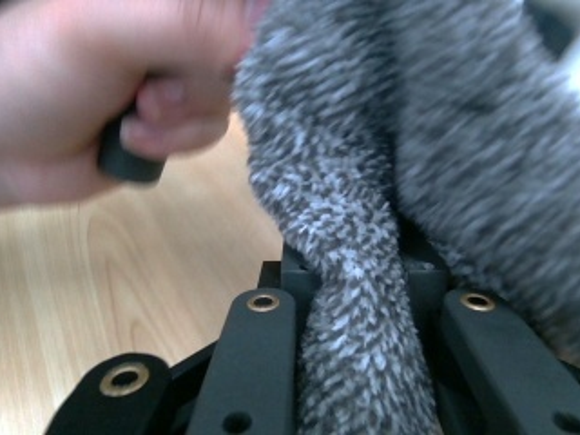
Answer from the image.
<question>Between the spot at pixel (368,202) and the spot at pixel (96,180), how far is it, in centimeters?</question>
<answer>Around 11.7 centimeters.</answer>
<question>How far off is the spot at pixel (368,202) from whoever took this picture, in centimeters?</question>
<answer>Around 7.9 centimeters.</answer>
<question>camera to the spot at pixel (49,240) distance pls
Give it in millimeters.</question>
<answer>Around 262 millimeters.</answer>
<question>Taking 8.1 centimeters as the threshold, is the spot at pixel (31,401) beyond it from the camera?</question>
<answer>Yes.</answer>
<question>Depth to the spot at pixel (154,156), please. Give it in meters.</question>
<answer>Around 0.147 meters.</answer>
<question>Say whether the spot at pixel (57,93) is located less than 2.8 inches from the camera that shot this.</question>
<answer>No.</answer>
